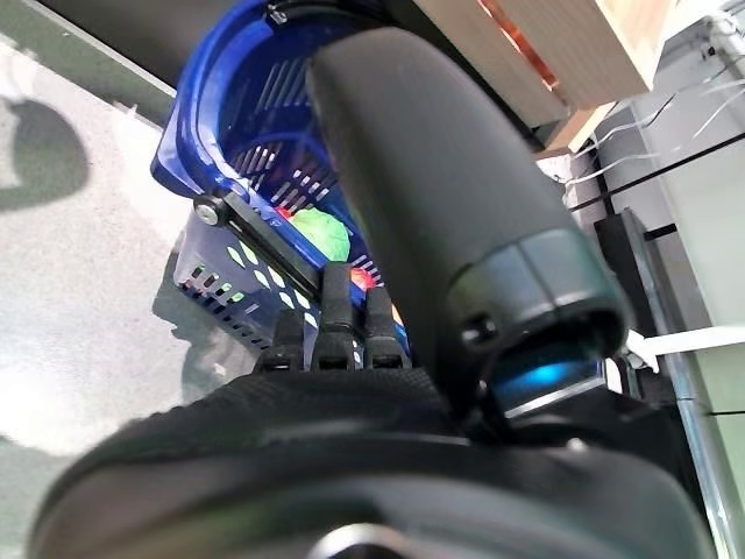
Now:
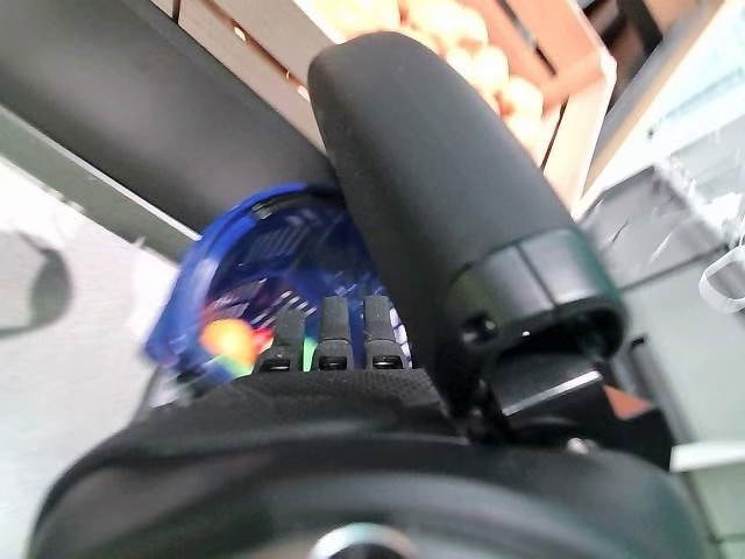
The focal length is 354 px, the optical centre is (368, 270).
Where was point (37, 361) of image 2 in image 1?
[47, 238]
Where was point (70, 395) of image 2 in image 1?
[89, 272]
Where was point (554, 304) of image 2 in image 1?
on the gripper
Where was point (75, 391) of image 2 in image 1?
[93, 269]
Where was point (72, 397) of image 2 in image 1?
[92, 275]
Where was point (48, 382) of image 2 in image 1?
[63, 259]
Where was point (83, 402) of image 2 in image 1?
[104, 279]
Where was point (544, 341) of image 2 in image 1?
on the gripper
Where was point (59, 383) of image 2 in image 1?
[76, 261]
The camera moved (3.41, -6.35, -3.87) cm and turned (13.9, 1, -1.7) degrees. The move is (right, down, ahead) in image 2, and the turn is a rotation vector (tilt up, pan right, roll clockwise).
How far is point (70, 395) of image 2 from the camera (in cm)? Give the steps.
In image 1: (89, 272)
Lens distortion: small
Corrected for the turn = (89, 272) rotated by (-13.9, -1, 1.7) degrees = (69, 351)
Parallax in y = 351 - 395 = -44 px
Pixels from centre = 351 - 270 = 81 px
Depth = (focal length · move down - pixels from centre · move ahead) / parallax = (354 · (-6.35) - 81 · (-3.87)) / (-44) = (-2247.9 - (-313.47)) / (-44) = -1934.43 / (-44) = 44.0 cm
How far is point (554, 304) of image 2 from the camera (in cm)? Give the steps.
In image 1: it moves with the camera, so can't triangulate
Depth by eye ≈ 4.6 cm
